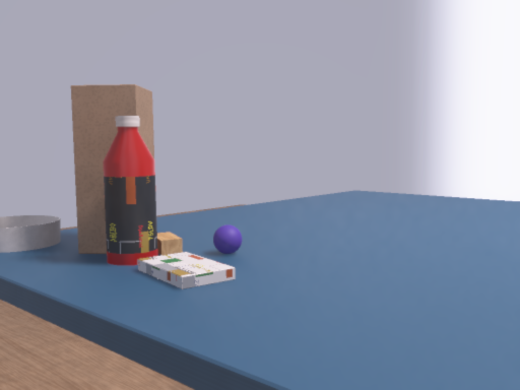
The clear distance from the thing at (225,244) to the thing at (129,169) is 7.5 centimeters.
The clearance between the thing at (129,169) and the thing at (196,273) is 2.7 centimeters.
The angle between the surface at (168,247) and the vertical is 0°.
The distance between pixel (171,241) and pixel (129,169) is 12.8 centimeters.
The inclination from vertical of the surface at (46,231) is 2°.
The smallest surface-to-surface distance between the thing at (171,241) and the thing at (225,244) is 4.4 centimeters.
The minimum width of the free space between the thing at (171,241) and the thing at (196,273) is 5.9 centimeters.
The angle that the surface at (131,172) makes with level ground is 90°.
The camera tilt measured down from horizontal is 6°.
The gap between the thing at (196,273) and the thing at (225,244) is 5.2 centimeters.
